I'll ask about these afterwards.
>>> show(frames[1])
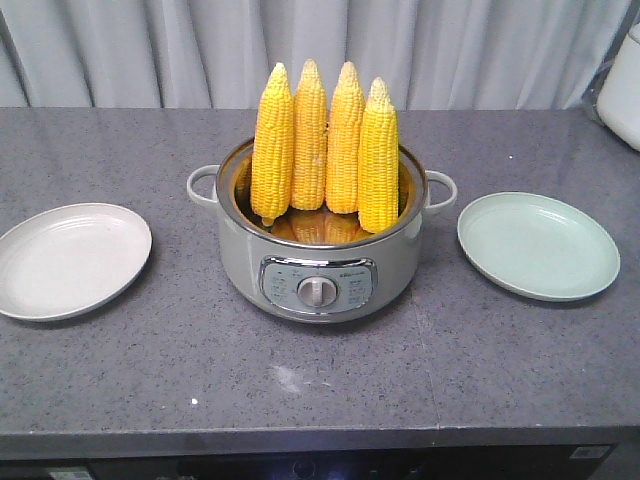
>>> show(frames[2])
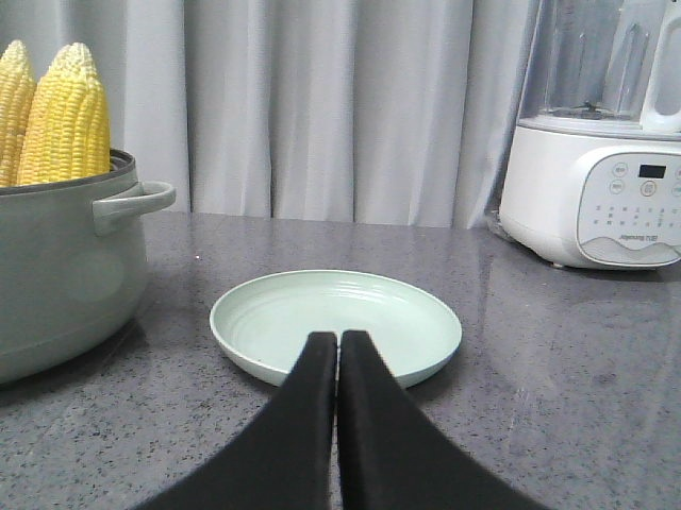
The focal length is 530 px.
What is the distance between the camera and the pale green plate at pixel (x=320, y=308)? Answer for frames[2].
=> 0.475 metres.
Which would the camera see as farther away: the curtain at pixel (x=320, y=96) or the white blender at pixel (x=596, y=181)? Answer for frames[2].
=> The curtain.
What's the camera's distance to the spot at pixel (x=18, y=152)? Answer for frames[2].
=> 0.444 metres.
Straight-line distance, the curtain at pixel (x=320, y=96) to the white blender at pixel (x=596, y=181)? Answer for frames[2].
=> 0.386 metres.
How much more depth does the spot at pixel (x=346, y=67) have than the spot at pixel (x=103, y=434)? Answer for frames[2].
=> 0.428 metres.
